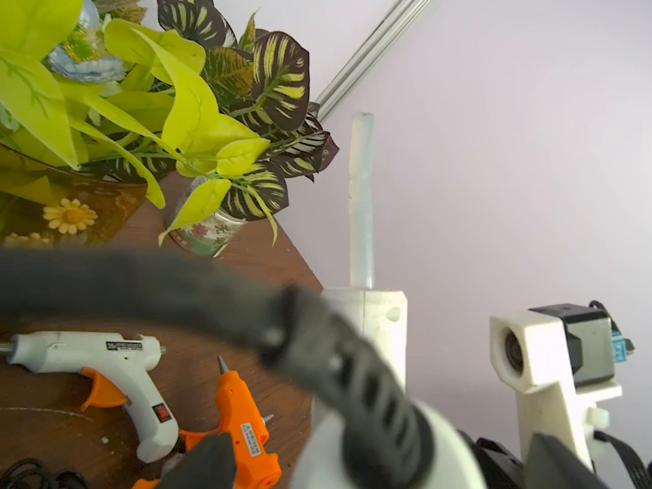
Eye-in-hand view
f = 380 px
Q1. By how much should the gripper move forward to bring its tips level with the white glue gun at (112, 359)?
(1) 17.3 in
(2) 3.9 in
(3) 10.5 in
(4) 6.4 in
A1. 4

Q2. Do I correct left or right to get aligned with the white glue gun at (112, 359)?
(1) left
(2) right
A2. 1

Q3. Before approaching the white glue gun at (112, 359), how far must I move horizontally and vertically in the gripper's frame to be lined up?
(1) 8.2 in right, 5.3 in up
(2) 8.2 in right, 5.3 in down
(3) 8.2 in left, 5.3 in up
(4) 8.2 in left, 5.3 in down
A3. 4

